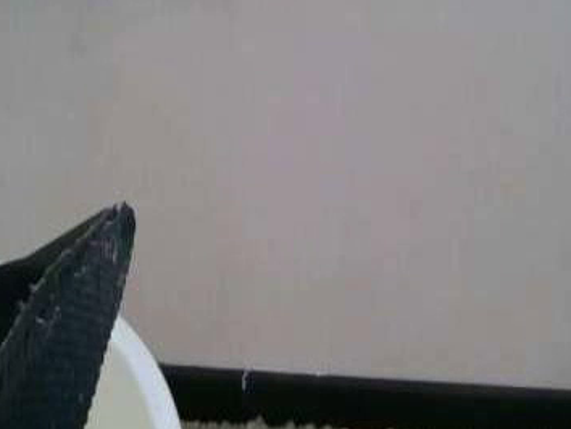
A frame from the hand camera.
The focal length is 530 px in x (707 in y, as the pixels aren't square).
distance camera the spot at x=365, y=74 438 mm
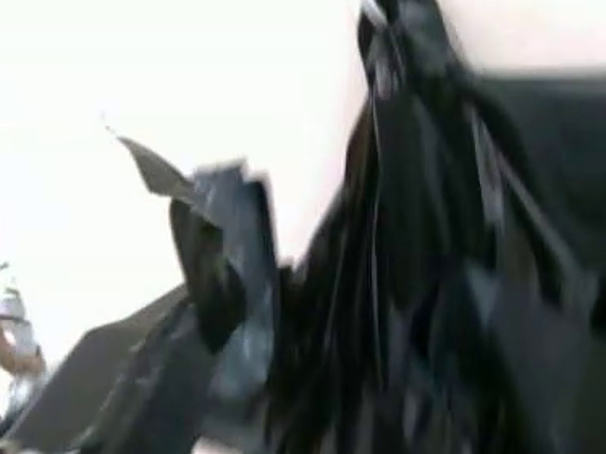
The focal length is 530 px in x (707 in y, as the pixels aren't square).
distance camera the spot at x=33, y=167 608 mm
